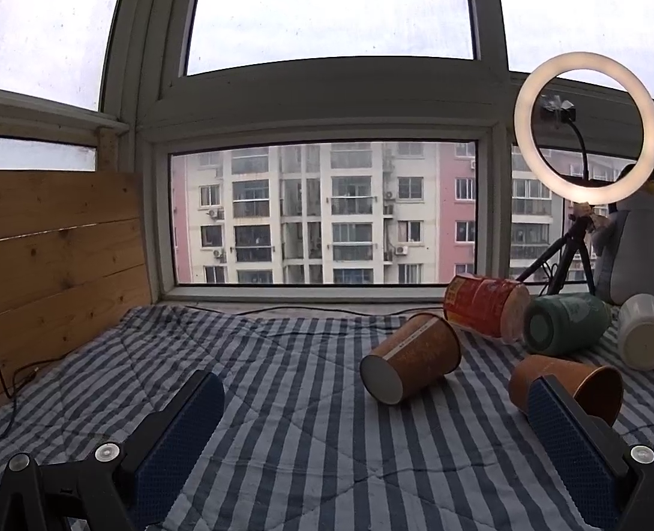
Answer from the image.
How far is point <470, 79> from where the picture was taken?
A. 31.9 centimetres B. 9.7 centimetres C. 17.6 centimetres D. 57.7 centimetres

D. 57.7 centimetres

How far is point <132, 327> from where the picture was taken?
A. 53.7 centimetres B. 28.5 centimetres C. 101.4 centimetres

A. 53.7 centimetres

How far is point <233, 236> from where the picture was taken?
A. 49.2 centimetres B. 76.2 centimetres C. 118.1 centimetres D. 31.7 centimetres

B. 76.2 centimetres

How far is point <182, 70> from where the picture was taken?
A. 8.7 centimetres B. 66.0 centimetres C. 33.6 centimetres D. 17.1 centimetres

B. 66.0 centimetres

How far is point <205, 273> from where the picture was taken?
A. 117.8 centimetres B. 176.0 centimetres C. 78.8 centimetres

C. 78.8 centimetres

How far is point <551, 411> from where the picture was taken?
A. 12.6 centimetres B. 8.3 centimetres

B. 8.3 centimetres

